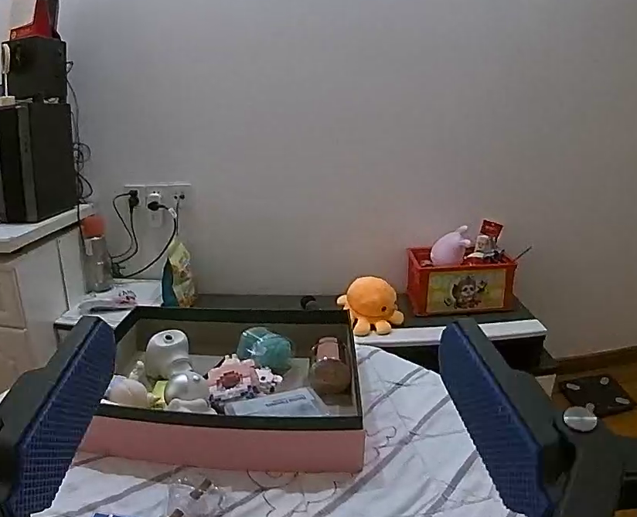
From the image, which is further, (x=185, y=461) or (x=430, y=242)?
(x=430, y=242)

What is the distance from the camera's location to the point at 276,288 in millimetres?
1663

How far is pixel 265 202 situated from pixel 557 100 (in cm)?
110.5

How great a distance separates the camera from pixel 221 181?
5.120ft

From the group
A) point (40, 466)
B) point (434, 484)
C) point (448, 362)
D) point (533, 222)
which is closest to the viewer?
point (40, 466)

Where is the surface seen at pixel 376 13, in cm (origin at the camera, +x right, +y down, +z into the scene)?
(20.3, -79.3, 141.0)

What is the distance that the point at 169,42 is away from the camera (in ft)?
4.698

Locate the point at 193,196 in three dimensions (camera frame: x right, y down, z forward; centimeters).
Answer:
(-42.3, -20.7, 157.5)

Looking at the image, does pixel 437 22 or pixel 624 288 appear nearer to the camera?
pixel 437 22

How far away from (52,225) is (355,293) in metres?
0.935

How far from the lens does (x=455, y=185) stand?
5.141 feet

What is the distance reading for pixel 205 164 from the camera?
5.071ft

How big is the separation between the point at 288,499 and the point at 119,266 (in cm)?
146.2

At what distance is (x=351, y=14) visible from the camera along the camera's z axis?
1411 millimetres

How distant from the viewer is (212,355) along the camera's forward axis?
59.0 centimetres

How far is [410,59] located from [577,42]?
0.660 metres

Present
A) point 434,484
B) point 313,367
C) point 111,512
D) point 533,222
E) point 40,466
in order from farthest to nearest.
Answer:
point 533,222
point 313,367
point 434,484
point 111,512
point 40,466

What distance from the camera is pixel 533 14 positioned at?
140.1 centimetres

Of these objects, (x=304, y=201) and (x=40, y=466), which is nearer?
(x=40, y=466)

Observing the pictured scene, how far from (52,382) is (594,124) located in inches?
72.99

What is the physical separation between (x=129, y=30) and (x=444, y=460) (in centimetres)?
159.8

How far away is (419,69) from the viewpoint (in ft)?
4.794

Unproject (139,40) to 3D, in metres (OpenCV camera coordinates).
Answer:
(-0.608, -0.739, 1.428)
